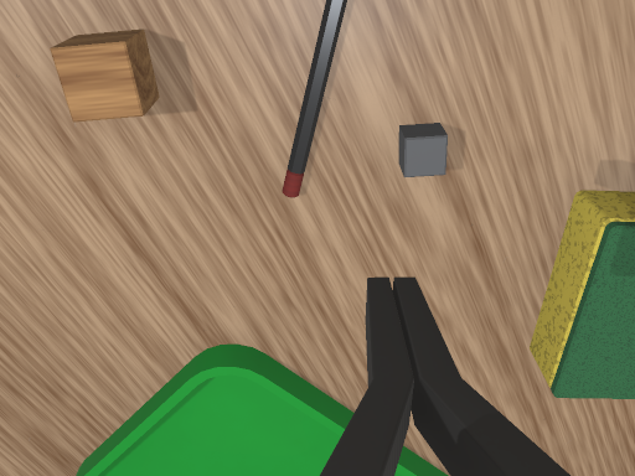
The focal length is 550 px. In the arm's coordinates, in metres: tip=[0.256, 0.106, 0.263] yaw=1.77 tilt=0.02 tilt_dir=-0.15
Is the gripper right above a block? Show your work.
Block: at (423, 150)
Going straight down, the gripper lands at: (342, 82)
Gap right in the picture ~ 0.037 m
Gap up in the picture ~ -0.026 m
Picture right, in the arm's axes = (cos(yaw), sin(yaw)) = (cos(1.77), sin(1.77)) = (-0.198, 0.980)
Picture up, in the arm's axes = (-sin(yaw), cos(yaw)) = (-0.980, -0.198)
Move = gap right * picture right + gap up * picture up = 0.037 * (-0.198, 0.980) + (-0.026) * (-0.980, -0.198) = (0.018, 0.041) m
Target = tip + move = (0.256, 0.106) + (0.018, 0.041) = (0.274, 0.147) m
Distance to move = sqrt(0.018**2 + 0.041**2) = 0.045 m
Lined up (within 0.02 m)? 0.045 >= 0.02, so no
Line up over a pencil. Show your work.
Pencil: at (314, 94)
Going straight down, the gripper lands at: (342, 82)
Gap right in the picture ~ -0.013 m
Gap up in the picture ~ -0.004 m
Picture right, in the arm's axes = (cos(yaw), sin(yaw)) = (cos(1.77), sin(1.77)) = (-0.198, 0.980)
Picture up, in the arm's axes = (-sin(yaw), cos(yaw)) = (-0.980, -0.198)
Move = gap right * picture right + gap up * picture up = -0.013 * (-0.198, 0.980) + (-0.004) * (-0.980, -0.198) = (0.006, -0.012) m
Target = tip + move = (0.256, 0.106) + (0.006, -0.012) = (0.262, 0.094) m
Distance to move = sqrt(0.006**2 + (-0.012)**2) = 0.013 m
Already lined up (within 0.02 m)? 0.013 < 0.02, so yes
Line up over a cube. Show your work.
Cube: at (106, 74)
Going straight down, the gripper lands at: (342, 82)
Gap right in the picture ~ -0.096 m
Gap up in the picture ~ 0.011 m
Picture right, in the arm's axes = (cos(yaw), sin(yaw)) = (cos(1.77), sin(1.77)) = (-0.198, 0.980)
Picture up, in the arm's axes = (-sin(yaw), cos(yaw)) = (-0.980, -0.198)
Move = gap right * picture right + gap up * picture up = -0.096 * (-0.198, 0.980) + 0.011 * (-0.980, -0.198) = (0.008, -0.096) m
Target = tip + move = (0.256, 0.106) + (0.008, -0.096) = (0.264, 0.010) m
Distance to move = sqrt(0.008**2 + (-0.096)**2) = 0.096 m
Already lined up (within 0.02 m)? 0.096 >= 0.02, so no
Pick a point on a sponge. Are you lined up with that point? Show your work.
Sponge: at (590, 301)
Going straight down, the gripper lands at: (342, 82)
Gap right in the picture ~ 0.120 m
Gap up in the picture ~ -0.096 m
Picture right, in the arm's axes = (cos(yaw), sin(yaw)) = (cos(1.77), sin(1.77)) = (-0.198, 0.980)
Picture up, in the arm's axes = (-sin(yaw), cos(yaw)) = (-0.980, -0.198)
Move = gap right * picture right + gap up * picture up = 0.120 * (-0.198, 0.980) + (-0.096) * (-0.980, -0.198) = (0.070, 0.137) m
Target = tip + move = (0.256, 0.106) + (0.070, 0.137) = (0.326, 0.243) m
Distance to move = sqrt(0.070**2 + 0.137**2) = 0.154 m
Lined up (within 0.02 m)? 0.154 >= 0.02, so no
